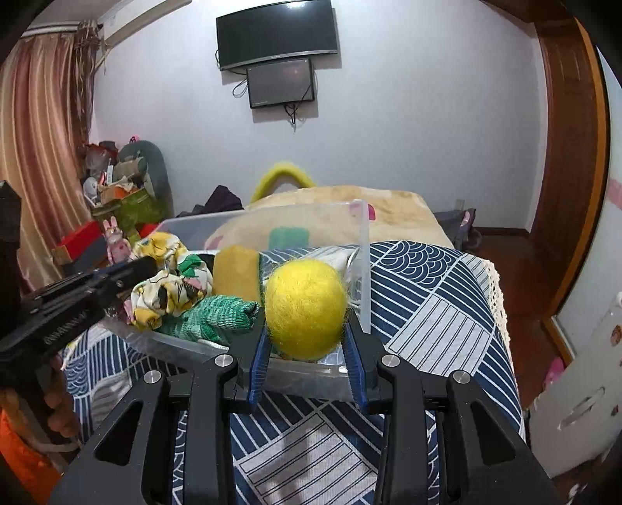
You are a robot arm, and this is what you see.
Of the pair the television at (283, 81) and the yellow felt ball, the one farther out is the television.
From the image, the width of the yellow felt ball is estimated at 4 cm.
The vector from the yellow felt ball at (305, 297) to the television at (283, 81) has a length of 147 cm.
